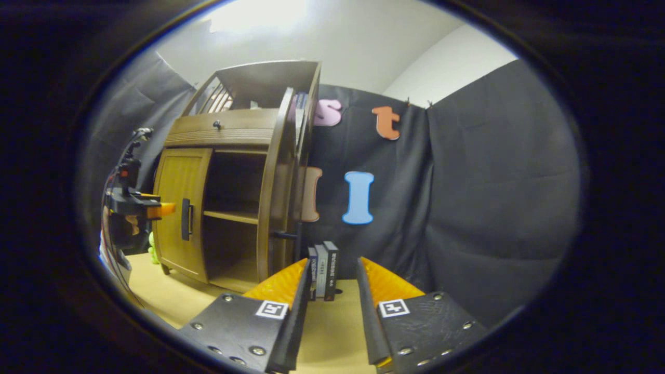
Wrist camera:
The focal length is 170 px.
For the point at column 430, row 112 versus the point at column 232, row 179, the deeper object is the point at column 430, row 112.
The estimated depth of the point at column 460, row 116 from the camera is 67.6 cm.
The distance separating the point at column 430, row 79 and the point at column 337, row 164 is roughly 139.0 cm.
The depth offset of the point at column 430, row 79 relative to the point at column 337, row 164 is 17.2 cm.
The estimated depth of the point at column 438, row 185 from the camera is 78.1 cm.
